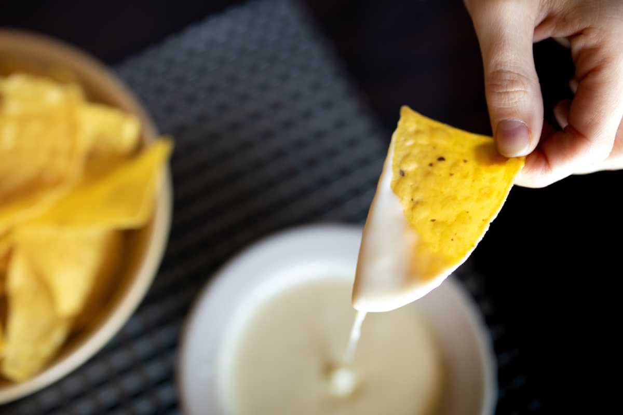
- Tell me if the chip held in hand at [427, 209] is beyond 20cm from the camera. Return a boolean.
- True
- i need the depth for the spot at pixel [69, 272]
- 41.5cm.
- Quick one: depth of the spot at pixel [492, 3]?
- 33.8cm.
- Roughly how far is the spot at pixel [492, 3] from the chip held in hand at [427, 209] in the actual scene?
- 8.6cm.
